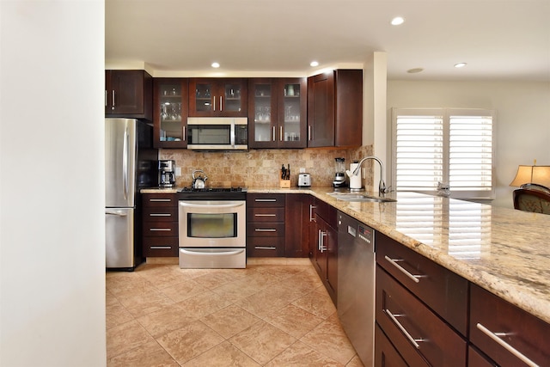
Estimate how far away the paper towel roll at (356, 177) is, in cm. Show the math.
Endpoints: (355, 163), (355, 189)
Physical size ≈ 31.2 cm
Size in pixels = 189 - 163 = 26 px
Focal length ≈ 260 px
Distance = focal length × physical size / size in pixels = 260 × 31.2 / 26 = 312.0 cm
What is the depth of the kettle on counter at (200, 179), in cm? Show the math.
Endpoints: (199, 169), (199, 189)
Physical size ≈ 25.3 cm
Size in pixels = 189 - 169 = 20 px
Distance = focal length × physical size / size in pixels = 260 × 25.3 / 20 = 328.9 cm
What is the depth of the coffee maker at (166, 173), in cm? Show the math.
Endpoints: (167, 159), (167, 187)
Physical size ≈ 37.7 cm
Size in pixels = 187 - 159 = 28 px
Distance = focal length × physical size / size in pixels = 260 × 37.7 / 28 = 350.1 cm
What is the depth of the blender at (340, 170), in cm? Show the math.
Endpoints: (340, 157), (339, 187)
Physical size ≈ 40.3 cm
Size in pixels = √((340 - 339)² + (187 - 157)²) = 30 px
Distance = focal length × physical size / size in pixels = 260 × 40.3 / 30 = 349.3 cm
